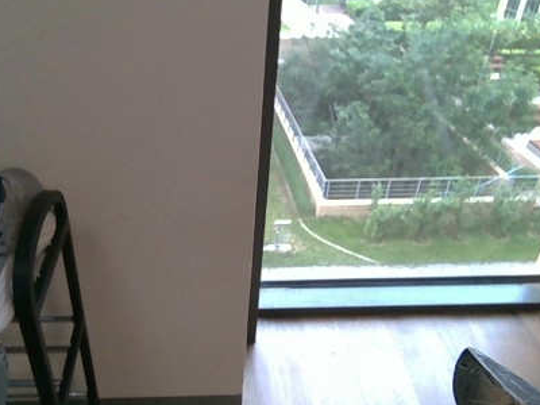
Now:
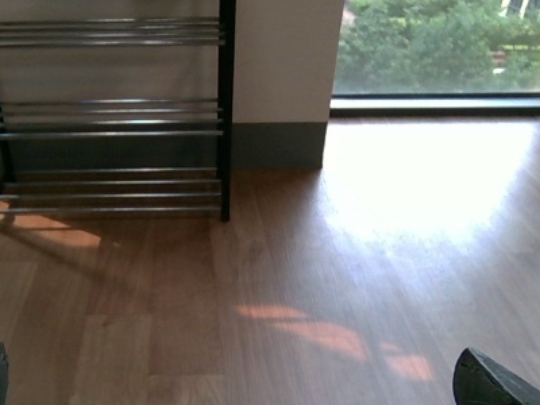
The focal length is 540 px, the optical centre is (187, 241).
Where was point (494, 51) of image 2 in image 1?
[491, 56]
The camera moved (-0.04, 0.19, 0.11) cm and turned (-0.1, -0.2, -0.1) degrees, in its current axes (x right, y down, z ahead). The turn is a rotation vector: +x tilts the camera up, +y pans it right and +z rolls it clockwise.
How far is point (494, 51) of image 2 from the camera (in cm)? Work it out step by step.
In image 1: (491, 56)
Lens distortion: small
Corrected for the turn = (491, 56) rotated by (0.1, 0.2, 0.1) degrees = (494, 55)
Shift in y = 55 − 51 = 4 px, too small to triangulate
Depth ≈ 159.4 cm
